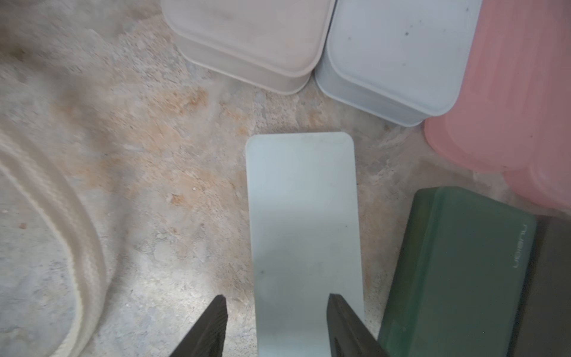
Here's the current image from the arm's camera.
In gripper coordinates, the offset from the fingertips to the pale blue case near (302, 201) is 1.4 centimetres to the right, 2.5 centimetres up and 4.5 centimetres forward.
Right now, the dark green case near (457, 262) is 12.2 centimetres from the gripper tips.
